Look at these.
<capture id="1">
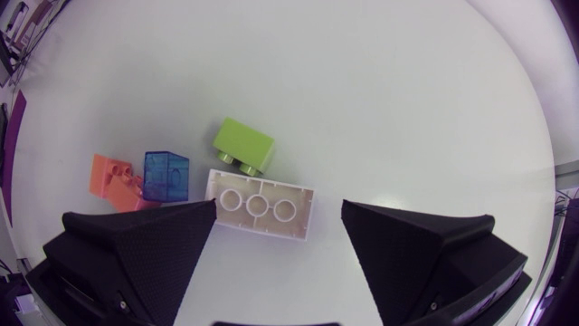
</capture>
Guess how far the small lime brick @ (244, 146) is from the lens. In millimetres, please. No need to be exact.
110
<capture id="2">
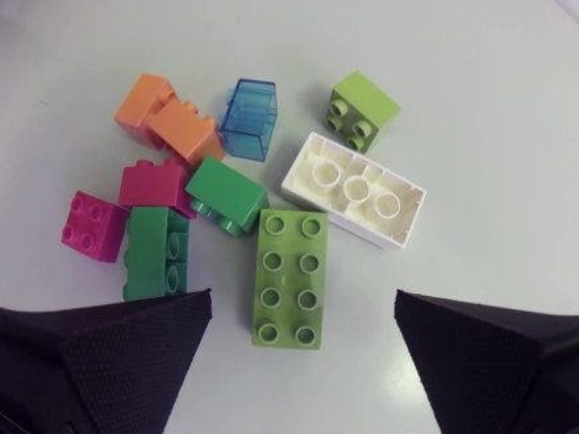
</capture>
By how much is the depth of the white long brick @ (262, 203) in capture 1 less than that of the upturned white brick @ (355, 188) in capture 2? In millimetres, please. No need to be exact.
25
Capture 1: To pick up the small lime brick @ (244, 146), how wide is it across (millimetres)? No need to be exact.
21
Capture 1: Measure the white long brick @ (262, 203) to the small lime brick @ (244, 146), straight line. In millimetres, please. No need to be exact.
35
